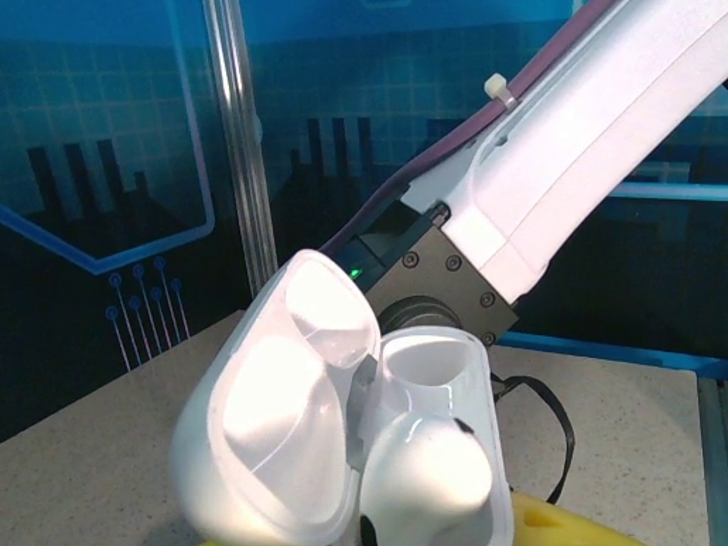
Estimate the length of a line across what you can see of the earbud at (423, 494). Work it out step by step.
True size ≈ 1.4 cm
Edges: (362, 483), (482, 505)
Size in pixels = √((482 - 362)² + (505 - 483)²) = 122 px
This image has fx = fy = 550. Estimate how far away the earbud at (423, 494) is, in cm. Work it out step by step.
Distance from the camera = focal length × true size / size in pixels = 550 × 1.4 / 122 = 6.3 cm
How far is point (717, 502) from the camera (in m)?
0.481
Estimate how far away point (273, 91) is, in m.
0.826
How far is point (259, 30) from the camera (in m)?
0.796
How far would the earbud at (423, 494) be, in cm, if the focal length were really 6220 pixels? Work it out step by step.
Distance from the camera = focal length × true size / size in pixels = 6220 × 1.4 / 122 = 71.4 cm
